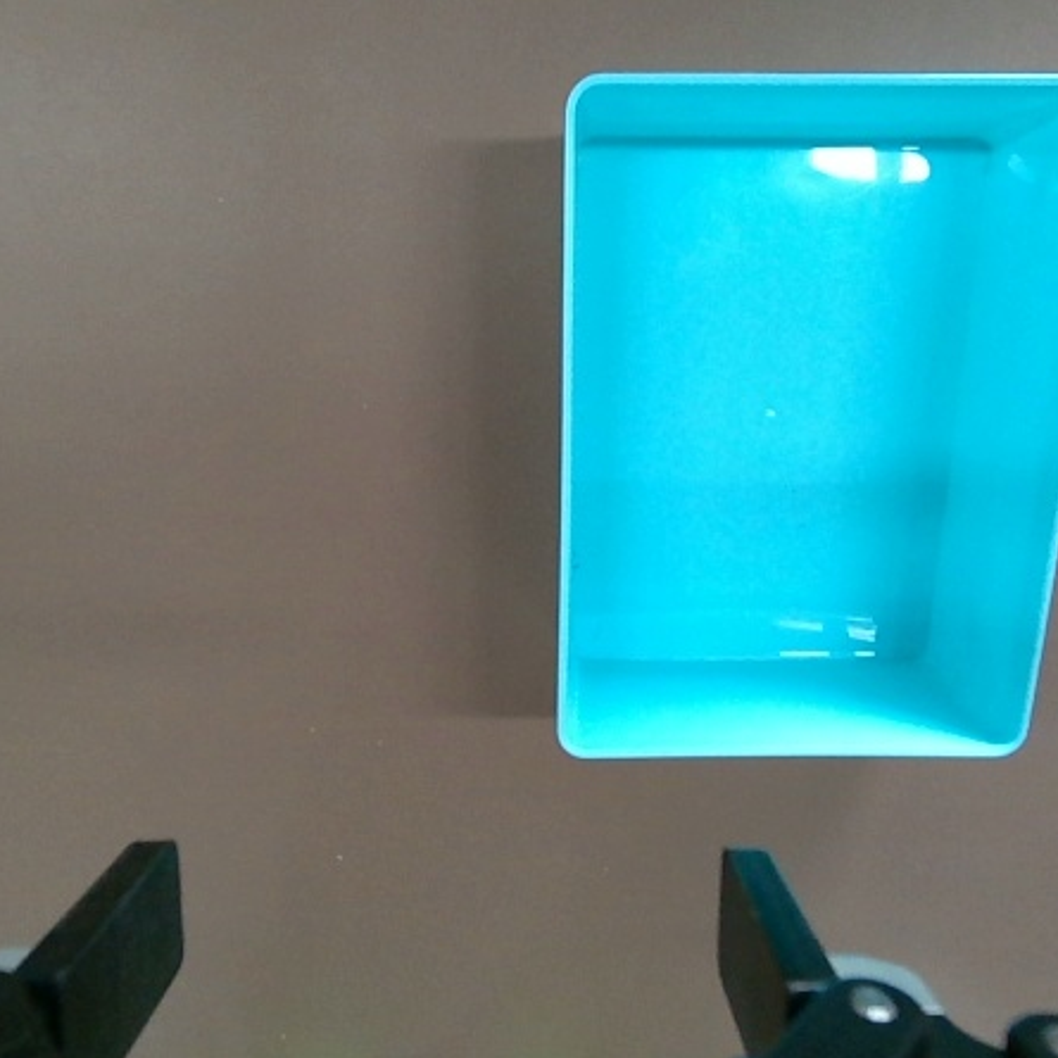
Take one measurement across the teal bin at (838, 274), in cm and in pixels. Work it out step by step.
Actual size ≈ 32.1 cm
Edges: (839, 753), (849, 76)
Apparent size = √((849 − 839)² + (753 − 76)²) = 677 px
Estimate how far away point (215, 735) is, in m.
0.583
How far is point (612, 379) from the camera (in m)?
0.521
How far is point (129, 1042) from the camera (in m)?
0.128
